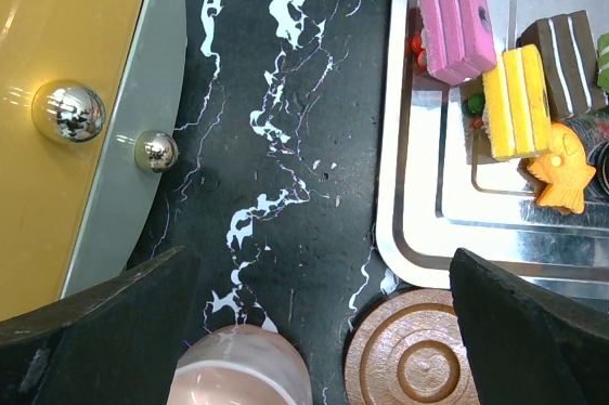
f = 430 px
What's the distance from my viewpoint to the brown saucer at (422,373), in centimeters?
27.5 cm

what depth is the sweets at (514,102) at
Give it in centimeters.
25.4 cm

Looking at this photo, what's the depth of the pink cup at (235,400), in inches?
10.7 in

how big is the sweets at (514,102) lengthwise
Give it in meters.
0.066 m

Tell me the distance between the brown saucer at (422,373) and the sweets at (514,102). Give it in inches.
7.1 in

